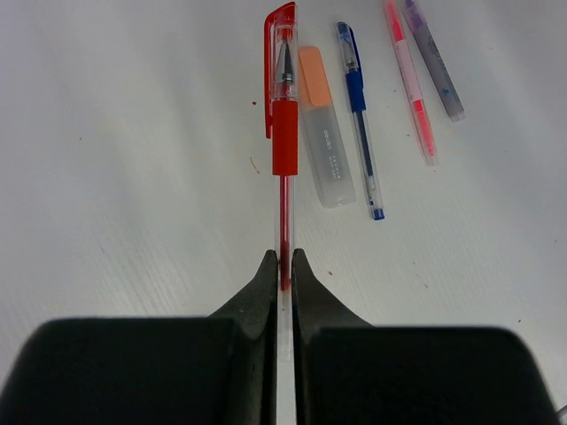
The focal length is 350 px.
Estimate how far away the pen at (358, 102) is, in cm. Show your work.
Physical size ≈ 15.1 cm
Edge pixels: (344, 23), (379, 219)
Size in pixels = sqrt((379 - 344)^2 + (219 - 23)^2) = 199 px
Distance from the camera = focal length * physical size / size in pixels = 350 * 15.1 / 199 = 26.6 cm
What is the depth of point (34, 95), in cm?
22.2
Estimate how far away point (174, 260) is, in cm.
23.9
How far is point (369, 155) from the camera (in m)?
0.27
